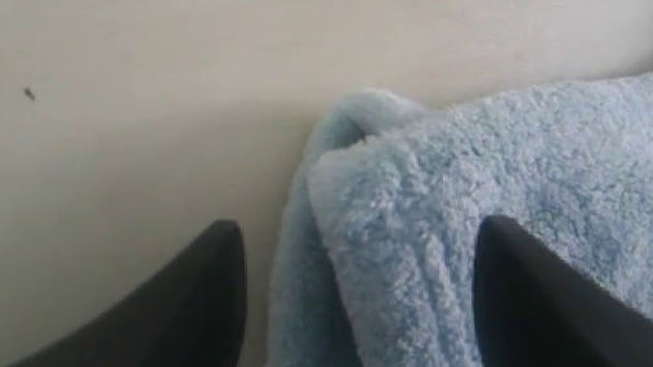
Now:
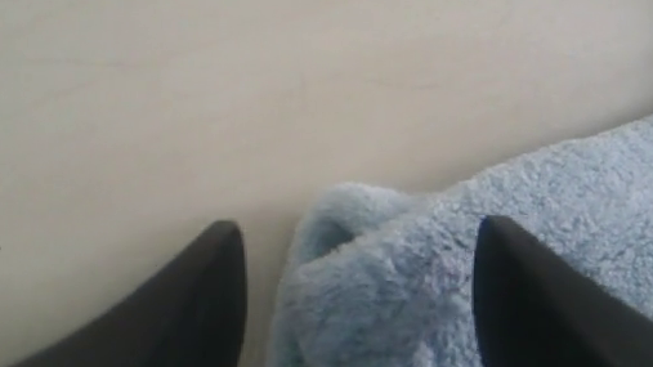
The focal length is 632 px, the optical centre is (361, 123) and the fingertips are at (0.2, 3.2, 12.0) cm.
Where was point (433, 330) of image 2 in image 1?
[445, 226]
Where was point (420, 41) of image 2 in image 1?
out of view
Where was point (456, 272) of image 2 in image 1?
[470, 177]
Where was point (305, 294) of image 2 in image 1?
[332, 175]
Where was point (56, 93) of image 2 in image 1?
out of view
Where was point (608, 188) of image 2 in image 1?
[604, 128]
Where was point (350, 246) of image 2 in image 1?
[377, 138]
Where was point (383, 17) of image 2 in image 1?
out of view
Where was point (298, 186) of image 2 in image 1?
[317, 88]
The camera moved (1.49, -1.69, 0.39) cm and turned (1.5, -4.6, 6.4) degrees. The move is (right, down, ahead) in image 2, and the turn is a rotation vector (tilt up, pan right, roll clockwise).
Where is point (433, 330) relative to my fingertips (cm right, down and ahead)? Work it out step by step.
Same point in image 1: (445, 226)
Lens distortion: small
With the camera's turn undone = (445, 226) rotated by (-1.5, 4.6, -6.4) degrees = (510, 232)
Disparity in y = 232 - 330 = -98 px
Pixels from centre = 232 - 123 = 109 px
Depth = (focal length * move down - pixels from centre * move ahead) / disparity = (632 * (-1.69) - 109 * 0.39) / (-98) = (-1068.08 - 42.51) / (-98) = -1110.59 / (-98) = 11.3 cm
Right of the camera = (x - centre x) * depth / focal length = (433 - 361) * 11.3 / 632 = 1.3 cm
Down from the camera = (y - centre y) * depth / focal length = (330 - 123) * 11.3 / 632 = 3.7 cm
From the fingertips = (right, down, depth) - fingertips = (1.3, 3.7, 11.3) - (0.2, 3.2, 12.0) = (1.1, 0.5, -0.7) cm
If I closed now, would that point be between the fingertips? yes
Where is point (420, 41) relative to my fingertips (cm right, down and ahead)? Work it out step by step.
Same point in image 1: out of view, so can't triangulate
Depth ≈ 15.7 cm
Right of the camera = (x - centre x) * depth / focal length = (420 - 361) * 15.7 / 632 = 1.5 cm
Down from the camera = (y - centre y) * depth / focal length = (41 - 123) * 15.7 / 632 = -2.0 cm
From the fingertips = (right, down, depth) - fingertips = (1.5, -2.0, 15.7) - (0.2, 3.2, 12.0) = (1.3, -5.2, 3.7) cm
If I closed now, would that point be between the fingertips? no
